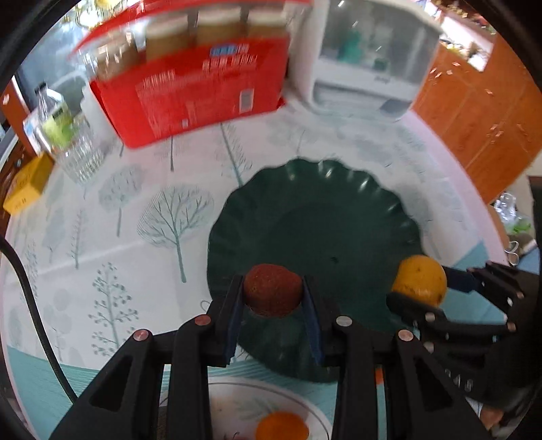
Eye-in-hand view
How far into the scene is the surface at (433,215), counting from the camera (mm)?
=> 251 millimetres.
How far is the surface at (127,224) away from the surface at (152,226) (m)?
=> 0.040 metres.
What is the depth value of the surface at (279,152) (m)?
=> 0.279 metres.
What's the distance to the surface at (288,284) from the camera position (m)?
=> 0.106 metres.
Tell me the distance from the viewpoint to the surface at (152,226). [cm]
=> 21.7 centimetres.
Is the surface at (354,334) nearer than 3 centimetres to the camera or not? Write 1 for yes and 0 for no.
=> 0
